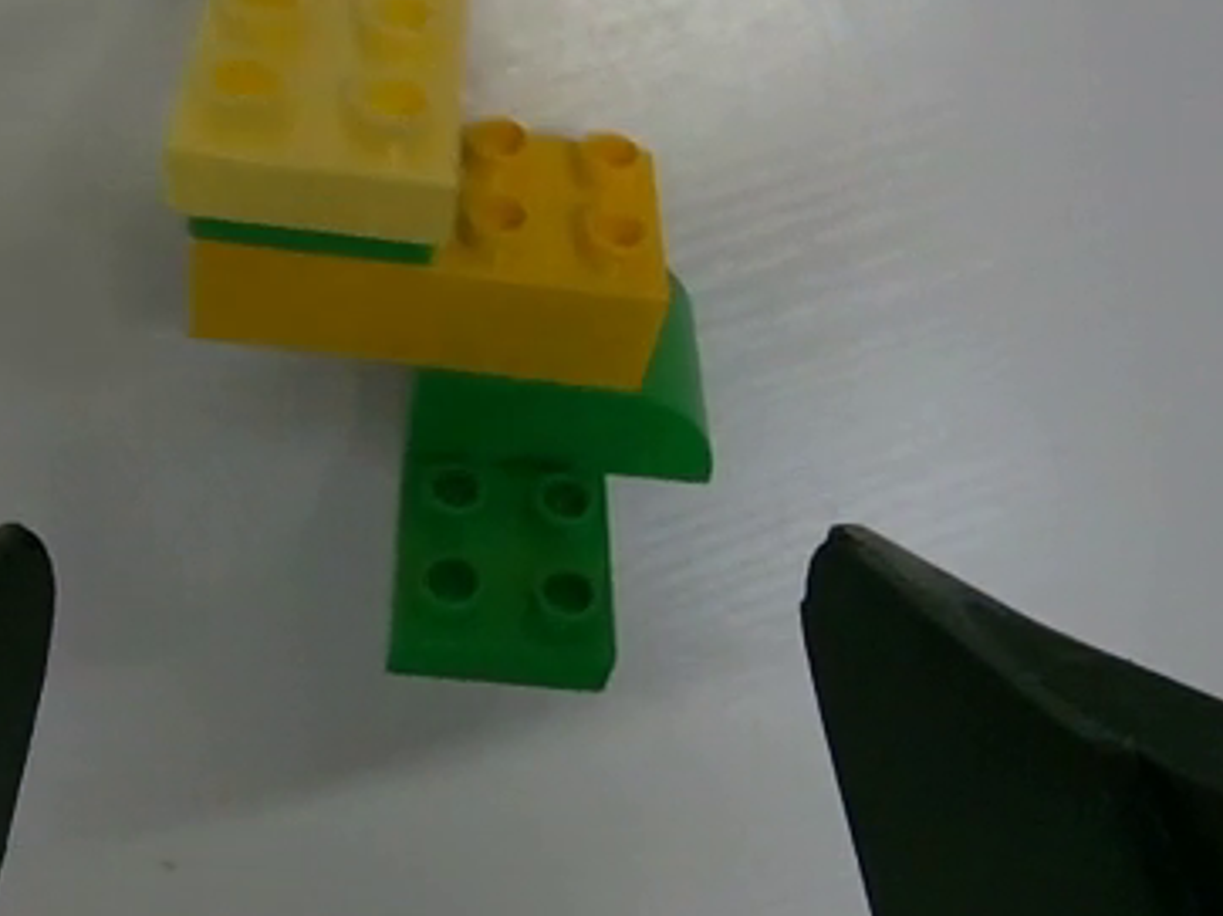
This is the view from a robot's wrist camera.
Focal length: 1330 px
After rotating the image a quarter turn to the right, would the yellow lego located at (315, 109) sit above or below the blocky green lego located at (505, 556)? above
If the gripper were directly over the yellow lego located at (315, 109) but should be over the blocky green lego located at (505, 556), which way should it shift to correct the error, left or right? right
